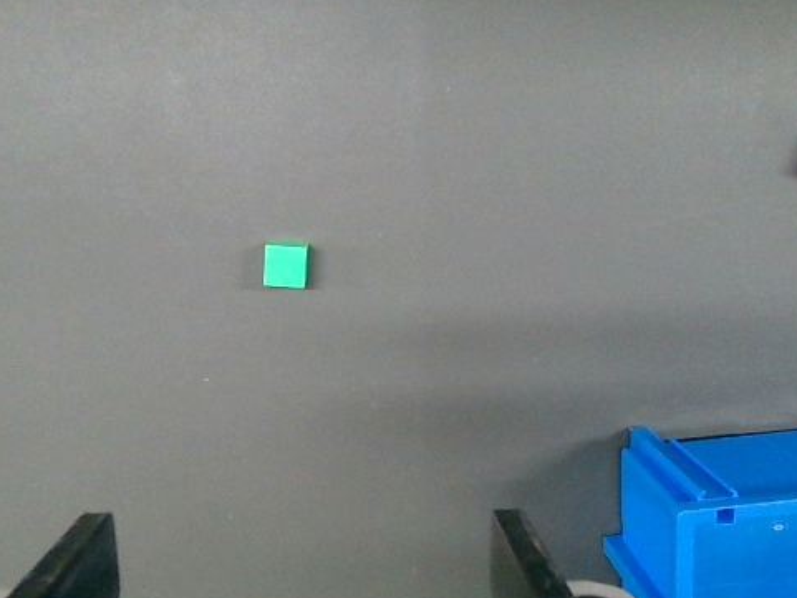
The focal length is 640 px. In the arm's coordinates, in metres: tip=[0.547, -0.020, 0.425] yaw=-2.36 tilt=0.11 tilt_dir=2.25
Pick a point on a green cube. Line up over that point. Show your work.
Green cube: pixel (287, 265)
Spot straight below the gripper: (340, 289)
Error right in the picture ≈ -0.043 m
Error up in the picture ≈ 0.026 m
Picture right, in the arm's axes = (cos(yaw), sin(yaw)) = (cos(-2.36), sin(-2.36)) = (-0.710, -0.704)
Picture up, in the arm's axes = (-sin(yaw), cos(yaw)) = (0.704, -0.710)
Move = error right × picture right + error up × picture up = -0.043 × (-0.710, -0.704) + 0.026 × (0.704, -0.710) = (0.049, 0.012) m
Goal = tip + move = (0.547, -0.020) + (0.049, 0.012) = (0.596, -0.008) m
Distance to move = √(0.049² + 0.012²) = 0.050 m
Lined up before the move (within 0.02 m)? 0.050 ≥ 0.02, so no
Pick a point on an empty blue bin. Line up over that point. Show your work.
Empty blue bin: pixel (738, 512)
Spot straight below the gripper: (340, 289)
Error right in the picture ≈ 0.294 m
Error up in the picture ≈ -0.151 m
Picture right, in the arm's axes = (cos(yaw), sin(yaw)) = (cos(-2.36), sin(-2.36)) = (-0.710, -0.704)
Picture up, in the arm's axes = (-sin(yaw), cos(yaw)) = (0.704, -0.710)
Move = error right × picture right + error up × picture up = 0.294 × (-0.710, -0.704) + (-0.151) × (0.704, -0.710) = (-0.315, -0.100) m
Goal = tip + move = (0.547, -0.020) + (-0.315, -0.100) = (0.232, -0.120) m
Distance to move = √((-0.315)² + (-0.100)²) = 0.330 m
Lined up before the move (within 0.02 m)? 0.330 ≥ 0.02, so no
